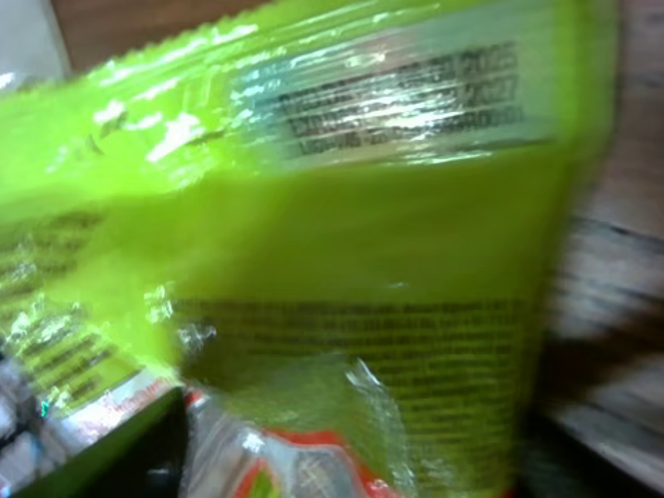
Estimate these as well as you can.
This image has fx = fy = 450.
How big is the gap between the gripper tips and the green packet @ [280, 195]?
roughly 4.9 cm
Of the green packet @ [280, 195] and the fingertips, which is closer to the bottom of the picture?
the fingertips
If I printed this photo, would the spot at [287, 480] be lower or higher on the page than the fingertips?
lower
